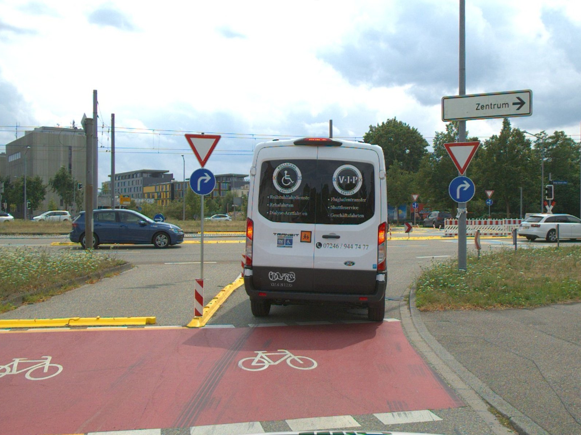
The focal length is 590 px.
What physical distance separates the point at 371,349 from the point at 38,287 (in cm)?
652

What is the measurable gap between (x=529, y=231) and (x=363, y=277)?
26.2 meters

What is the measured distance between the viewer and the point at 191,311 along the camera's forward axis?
8.50 m

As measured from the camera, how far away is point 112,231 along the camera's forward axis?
22.6 m

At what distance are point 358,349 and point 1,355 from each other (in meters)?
3.88

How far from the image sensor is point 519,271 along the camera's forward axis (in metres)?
14.0

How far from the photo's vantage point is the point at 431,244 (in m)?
27.0

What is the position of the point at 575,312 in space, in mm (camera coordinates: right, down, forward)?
(4565, 1456, 9225)

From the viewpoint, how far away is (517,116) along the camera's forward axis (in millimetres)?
12975

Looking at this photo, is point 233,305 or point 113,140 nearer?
point 233,305

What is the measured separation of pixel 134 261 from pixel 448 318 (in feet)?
38.0

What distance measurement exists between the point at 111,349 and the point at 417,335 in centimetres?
379

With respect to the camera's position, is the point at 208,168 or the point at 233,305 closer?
the point at 233,305

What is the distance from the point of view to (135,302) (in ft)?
32.9

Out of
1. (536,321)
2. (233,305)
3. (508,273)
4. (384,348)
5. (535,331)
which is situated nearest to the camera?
(384,348)

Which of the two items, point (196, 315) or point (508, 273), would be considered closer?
point (196, 315)

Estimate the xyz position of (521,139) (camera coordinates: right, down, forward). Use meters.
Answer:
(26.92, -8.66, 67.21)

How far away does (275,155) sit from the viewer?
25.8 ft

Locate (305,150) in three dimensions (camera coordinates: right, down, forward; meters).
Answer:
(0.21, -0.84, 7.77)

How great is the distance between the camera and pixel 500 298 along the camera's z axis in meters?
10.1

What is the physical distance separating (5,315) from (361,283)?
5254 mm

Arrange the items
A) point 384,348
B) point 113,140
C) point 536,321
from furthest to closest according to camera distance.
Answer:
point 113,140 > point 536,321 > point 384,348

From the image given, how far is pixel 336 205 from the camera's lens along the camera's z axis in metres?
7.65
